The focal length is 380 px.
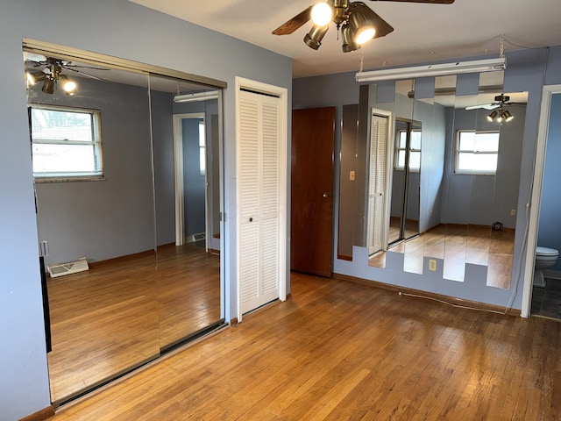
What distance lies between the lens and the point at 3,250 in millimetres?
1911

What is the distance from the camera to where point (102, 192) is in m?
2.58

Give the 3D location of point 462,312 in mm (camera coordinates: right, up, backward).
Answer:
(1770, -994, -3662)

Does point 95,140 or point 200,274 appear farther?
point 200,274

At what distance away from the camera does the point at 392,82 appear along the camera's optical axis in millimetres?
4043

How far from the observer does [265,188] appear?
11.8ft

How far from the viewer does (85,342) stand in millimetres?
2516

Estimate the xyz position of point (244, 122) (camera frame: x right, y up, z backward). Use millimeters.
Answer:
(-310, 770, -3289)

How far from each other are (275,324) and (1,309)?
6.69 ft

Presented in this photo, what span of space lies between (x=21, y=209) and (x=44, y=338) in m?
0.74

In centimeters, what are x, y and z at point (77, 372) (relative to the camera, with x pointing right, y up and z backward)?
(-129, -103, -239)

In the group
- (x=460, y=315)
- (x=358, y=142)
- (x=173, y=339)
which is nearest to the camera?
(x=173, y=339)

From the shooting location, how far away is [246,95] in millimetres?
3285

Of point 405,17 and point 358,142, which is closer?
point 405,17

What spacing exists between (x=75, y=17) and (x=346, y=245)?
11.3ft

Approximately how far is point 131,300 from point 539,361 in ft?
9.92

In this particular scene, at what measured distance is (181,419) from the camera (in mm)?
2119

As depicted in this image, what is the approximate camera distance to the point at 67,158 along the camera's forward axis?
2285 millimetres

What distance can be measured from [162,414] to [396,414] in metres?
1.35

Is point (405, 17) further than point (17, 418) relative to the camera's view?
Yes

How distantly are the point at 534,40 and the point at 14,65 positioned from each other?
3.66m

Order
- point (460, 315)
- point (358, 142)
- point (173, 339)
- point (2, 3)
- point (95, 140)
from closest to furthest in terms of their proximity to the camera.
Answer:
point (2, 3) → point (95, 140) → point (173, 339) → point (460, 315) → point (358, 142)

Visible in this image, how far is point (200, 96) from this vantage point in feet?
9.69
